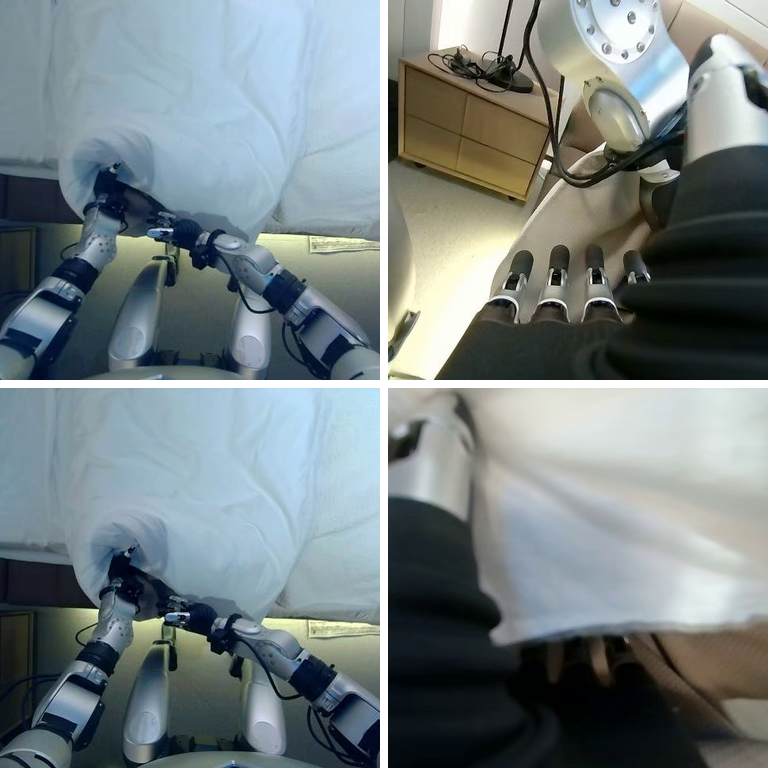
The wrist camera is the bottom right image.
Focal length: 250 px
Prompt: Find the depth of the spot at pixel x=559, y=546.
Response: 113 mm

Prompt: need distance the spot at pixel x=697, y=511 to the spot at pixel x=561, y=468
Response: 63 mm

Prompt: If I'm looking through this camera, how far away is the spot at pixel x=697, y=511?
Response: 117 mm

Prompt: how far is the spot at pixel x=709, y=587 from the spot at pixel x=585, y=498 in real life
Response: 70 mm

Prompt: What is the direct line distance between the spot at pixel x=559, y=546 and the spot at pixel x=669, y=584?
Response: 53 mm

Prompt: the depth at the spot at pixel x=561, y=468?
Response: 106 mm

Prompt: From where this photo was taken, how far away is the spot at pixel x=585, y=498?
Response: 109 mm

